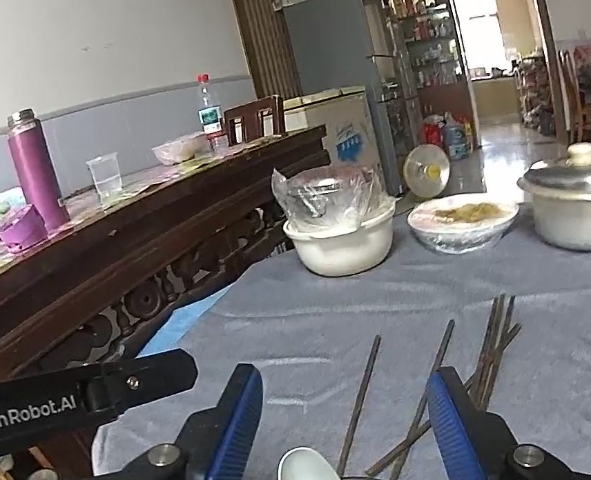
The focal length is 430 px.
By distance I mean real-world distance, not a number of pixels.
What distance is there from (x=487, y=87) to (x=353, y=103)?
293.7 cm

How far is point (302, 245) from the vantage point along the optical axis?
660 millimetres

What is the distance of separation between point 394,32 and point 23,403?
14.459 ft

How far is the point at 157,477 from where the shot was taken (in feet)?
0.231

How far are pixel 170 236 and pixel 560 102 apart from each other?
465.0cm

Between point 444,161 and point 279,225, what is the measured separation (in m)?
2.085

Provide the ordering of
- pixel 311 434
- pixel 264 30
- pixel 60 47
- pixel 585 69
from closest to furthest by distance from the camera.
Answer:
pixel 311 434 → pixel 60 47 → pixel 264 30 → pixel 585 69

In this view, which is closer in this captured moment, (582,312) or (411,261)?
(582,312)

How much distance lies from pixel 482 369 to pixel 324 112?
6.171ft

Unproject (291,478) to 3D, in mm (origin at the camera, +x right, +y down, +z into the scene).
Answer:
(-4, 106, 168)

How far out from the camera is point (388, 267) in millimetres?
640

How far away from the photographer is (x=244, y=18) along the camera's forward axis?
8.595 feet

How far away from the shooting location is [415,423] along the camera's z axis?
0.325 meters

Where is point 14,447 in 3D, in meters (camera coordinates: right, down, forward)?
(-0.073, 0.050, 0.080)

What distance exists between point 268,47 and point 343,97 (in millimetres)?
924

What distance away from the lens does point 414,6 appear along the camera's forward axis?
4.164m

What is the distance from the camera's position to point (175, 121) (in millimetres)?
2048

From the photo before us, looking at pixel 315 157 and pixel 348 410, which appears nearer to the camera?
pixel 348 410

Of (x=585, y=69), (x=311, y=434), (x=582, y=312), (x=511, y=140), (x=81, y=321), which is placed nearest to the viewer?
(x=311, y=434)

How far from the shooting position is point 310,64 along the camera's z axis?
3071 millimetres

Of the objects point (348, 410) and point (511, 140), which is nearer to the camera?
point (348, 410)

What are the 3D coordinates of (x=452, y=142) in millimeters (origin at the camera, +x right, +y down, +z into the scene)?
(1605, -1031, 4106)

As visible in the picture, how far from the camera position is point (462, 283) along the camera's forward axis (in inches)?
20.88
